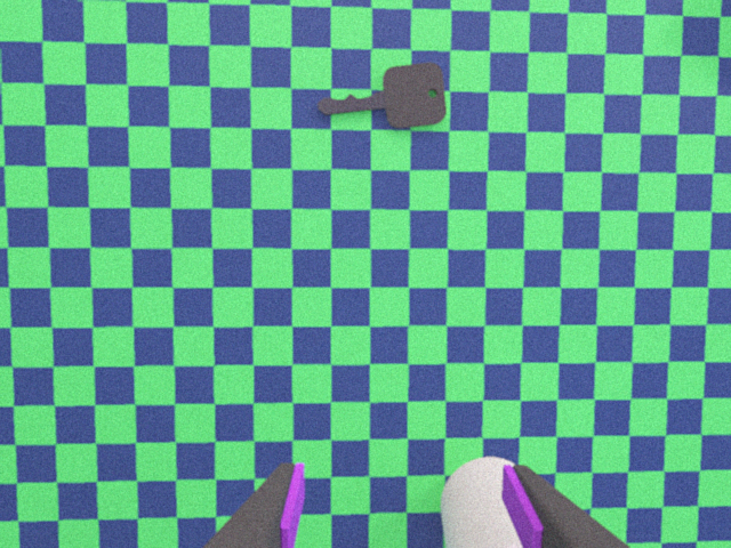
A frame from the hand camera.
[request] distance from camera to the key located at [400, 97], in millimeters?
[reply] 245 millimeters
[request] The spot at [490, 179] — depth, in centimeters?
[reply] 25.2 centimeters
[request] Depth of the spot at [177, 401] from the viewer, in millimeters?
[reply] 252 millimeters
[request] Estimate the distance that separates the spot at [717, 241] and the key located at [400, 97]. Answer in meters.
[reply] 0.163 meters
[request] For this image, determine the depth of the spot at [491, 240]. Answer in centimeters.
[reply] 25.4 centimeters
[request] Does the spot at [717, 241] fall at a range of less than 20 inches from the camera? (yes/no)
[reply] yes
